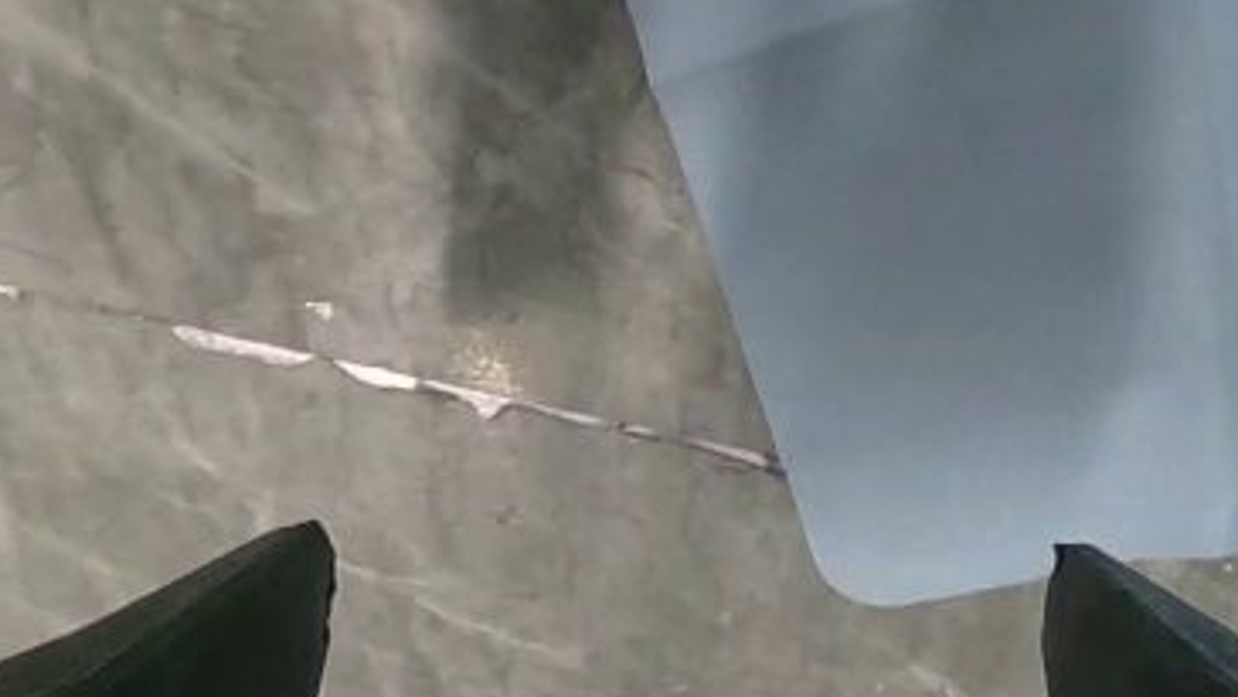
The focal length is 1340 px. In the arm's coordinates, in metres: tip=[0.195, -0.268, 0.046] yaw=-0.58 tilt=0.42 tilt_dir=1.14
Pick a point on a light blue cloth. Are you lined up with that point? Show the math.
Light blue cloth: pixel (1236, 22)
Where the gripper would land: (713, 419)
Error right in the image ≈ 0.060 m
Error up in the image ≈ 0.055 m
Image right, in the arm's axes = (cos(yaw), sin(yaw)) = (cos(-0.58), sin(-0.58)) = (0.836, -0.548)
Image up, in the arm's axes = (-sin(yaw), cos(yaw)) = (0.548, 0.836)
Move = error right · image right + error up · image up = 0.060 · (0.836, -0.548) + 0.055 · (0.548, 0.836) = (0.080, 0.013) m
Target = tip + move = (0.195, -0.268) + (0.080, 0.013) = (0.275, -0.255) m
Distance to move = √(0.080² + 0.013²) = 0.081 m
Lined up (within 0.02 m)? 0.081 ≥ 0.02, so no
